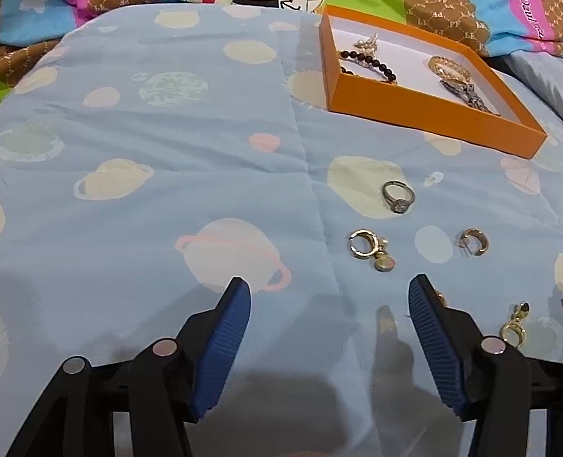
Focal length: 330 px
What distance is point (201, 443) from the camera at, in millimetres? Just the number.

101

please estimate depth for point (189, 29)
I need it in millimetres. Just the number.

292

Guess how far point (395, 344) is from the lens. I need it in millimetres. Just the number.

135

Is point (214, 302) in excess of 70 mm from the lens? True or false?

true

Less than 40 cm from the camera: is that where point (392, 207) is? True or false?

true

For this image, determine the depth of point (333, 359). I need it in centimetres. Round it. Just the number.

13

